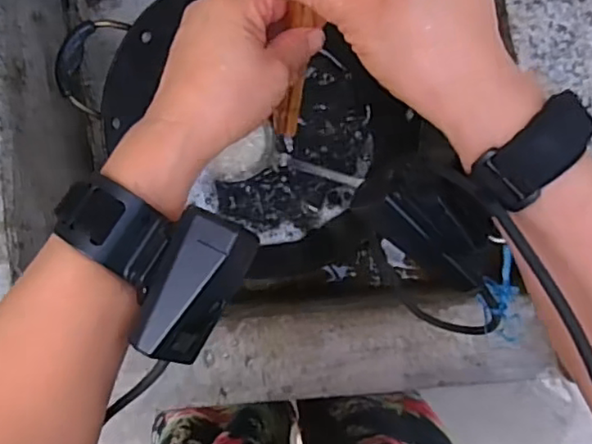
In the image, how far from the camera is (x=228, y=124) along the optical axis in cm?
30.4

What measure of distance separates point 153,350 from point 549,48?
0.372 meters

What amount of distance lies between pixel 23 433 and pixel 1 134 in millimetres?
340

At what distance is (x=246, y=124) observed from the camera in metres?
0.312

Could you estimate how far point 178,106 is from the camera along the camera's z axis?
29.8 cm

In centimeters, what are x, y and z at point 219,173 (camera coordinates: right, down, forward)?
(-9.1, -5.7, 70.6)

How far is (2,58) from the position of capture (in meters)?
0.523

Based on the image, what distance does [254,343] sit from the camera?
498mm

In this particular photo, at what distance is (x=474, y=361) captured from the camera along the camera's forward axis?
50.4cm

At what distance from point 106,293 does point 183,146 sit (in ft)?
0.256

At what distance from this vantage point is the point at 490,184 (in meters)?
0.278

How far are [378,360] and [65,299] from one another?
0.300m

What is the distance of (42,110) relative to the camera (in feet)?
1.931

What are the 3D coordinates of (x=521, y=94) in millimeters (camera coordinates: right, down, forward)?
(91, -53, 271)

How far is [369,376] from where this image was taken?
19.92 inches

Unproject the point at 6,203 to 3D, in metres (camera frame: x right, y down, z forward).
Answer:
(-0.248, -0.016, 0.504)
